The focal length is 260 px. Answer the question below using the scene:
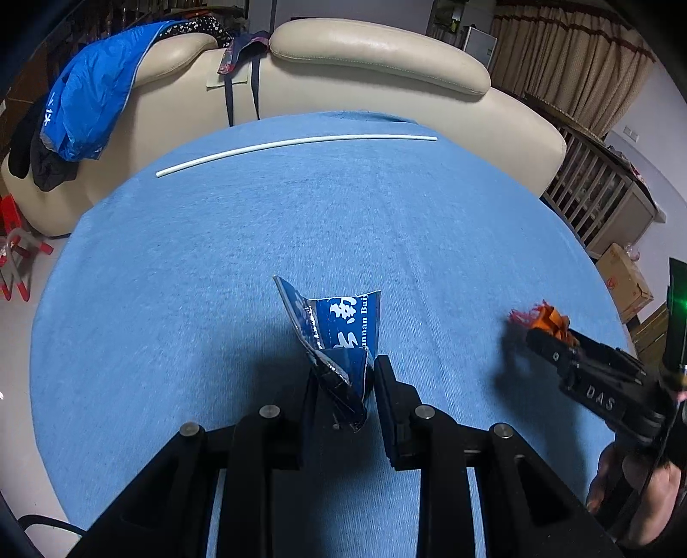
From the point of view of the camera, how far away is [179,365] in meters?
0.16

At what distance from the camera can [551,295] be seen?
0.26 m

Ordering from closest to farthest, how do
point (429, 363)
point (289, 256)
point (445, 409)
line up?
point (445, 409) → point (429, 363) → point (289, 256)

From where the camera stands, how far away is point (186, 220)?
0.818ft

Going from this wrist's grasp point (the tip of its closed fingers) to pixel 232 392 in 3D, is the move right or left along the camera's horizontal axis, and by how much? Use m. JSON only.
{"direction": "left", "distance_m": 0.075}

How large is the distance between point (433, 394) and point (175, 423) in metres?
0.19

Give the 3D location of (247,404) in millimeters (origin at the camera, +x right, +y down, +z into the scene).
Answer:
(-64, 74, 158)

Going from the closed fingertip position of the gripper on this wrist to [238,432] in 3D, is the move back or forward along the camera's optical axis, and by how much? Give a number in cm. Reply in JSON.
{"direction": "back", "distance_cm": 6.5}

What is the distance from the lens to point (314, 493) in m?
0.13

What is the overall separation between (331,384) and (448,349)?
13.5 centimetres

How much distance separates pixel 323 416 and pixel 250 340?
7.7 centimetres

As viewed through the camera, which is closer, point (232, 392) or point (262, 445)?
point (262, 445)

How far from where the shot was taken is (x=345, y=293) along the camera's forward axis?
22.2 centimetres

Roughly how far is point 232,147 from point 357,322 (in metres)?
0.38

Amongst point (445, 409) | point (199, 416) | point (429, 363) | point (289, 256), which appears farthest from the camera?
point (289, 256)

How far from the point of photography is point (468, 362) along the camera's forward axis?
0.20 m

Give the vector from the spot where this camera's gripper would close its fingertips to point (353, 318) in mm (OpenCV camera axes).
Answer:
(6, -21, 16)

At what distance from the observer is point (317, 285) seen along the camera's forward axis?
0.731 ft

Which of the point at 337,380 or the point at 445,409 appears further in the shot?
the point at 445,409

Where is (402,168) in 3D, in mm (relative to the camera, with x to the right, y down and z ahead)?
(93, -197, 375)

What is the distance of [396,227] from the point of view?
11.16 inches

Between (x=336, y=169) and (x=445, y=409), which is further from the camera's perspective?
(x=336, y=169)

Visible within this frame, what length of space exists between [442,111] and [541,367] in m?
0.59

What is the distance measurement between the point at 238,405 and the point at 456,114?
705 mm

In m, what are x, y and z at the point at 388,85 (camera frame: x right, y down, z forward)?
(0.103, -0.471, 0.454)

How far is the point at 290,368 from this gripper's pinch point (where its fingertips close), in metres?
0.06

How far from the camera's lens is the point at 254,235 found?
9.73 inches
